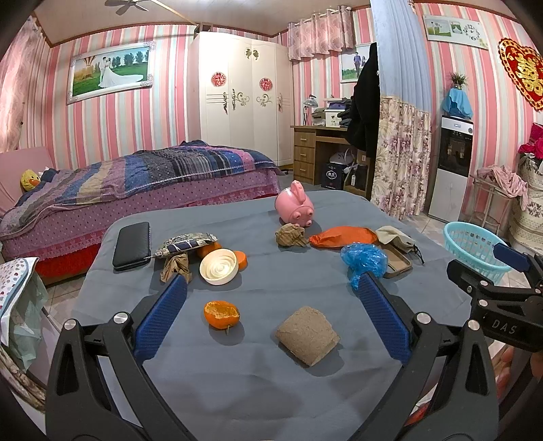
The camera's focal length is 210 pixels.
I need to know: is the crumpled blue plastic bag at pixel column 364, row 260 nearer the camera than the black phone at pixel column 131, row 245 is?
Yes.
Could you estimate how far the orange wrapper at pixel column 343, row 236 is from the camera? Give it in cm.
Its depth is about 37.6 centimeters.
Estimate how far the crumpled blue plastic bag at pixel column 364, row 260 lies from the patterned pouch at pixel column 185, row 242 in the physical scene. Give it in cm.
Somewhere around 27.0 centimeters.
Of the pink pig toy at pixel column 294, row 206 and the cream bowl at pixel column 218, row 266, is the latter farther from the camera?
No.
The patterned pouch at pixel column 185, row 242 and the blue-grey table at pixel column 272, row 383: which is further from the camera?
I think the patterned pouch.
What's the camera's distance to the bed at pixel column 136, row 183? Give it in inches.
About 38.7 inches from the camera.
